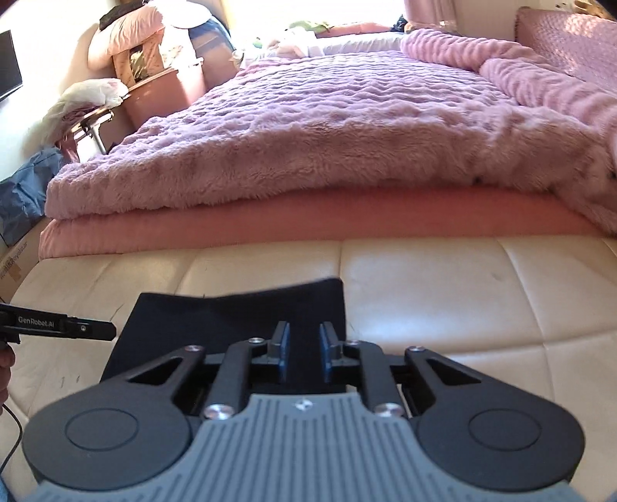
Between point (351, 14) and the pink mattress at (270, 220), the one that comes first in depth is the pink mattress at (270, 220).
The fluffy pink blanket at (328, 128) sits 0.37 m from the camera.
The pink mattress at (270, 220) and the pink bin at (166, 89) are 1.85 m apart.
Relative to the camera, point (428, 377) sits at a depth of 0.07 m.
The camera's distance to the pink bin at (166, 89) is greater than its distance to point (409, 51) by 0.28 m.
